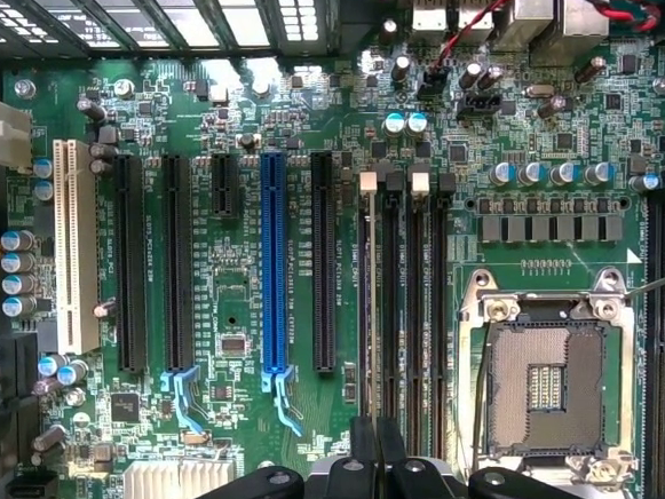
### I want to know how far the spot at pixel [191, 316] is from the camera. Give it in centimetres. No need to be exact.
19 cm, roughly.

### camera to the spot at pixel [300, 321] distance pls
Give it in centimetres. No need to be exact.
19 cm or so.

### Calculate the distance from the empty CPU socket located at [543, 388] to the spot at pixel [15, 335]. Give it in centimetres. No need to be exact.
Roughly 22 cm in a straight line.

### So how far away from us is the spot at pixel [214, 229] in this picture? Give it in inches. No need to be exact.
8 in from the camera.

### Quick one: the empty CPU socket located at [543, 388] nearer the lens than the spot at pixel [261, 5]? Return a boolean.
false

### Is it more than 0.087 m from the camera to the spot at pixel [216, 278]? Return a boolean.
true

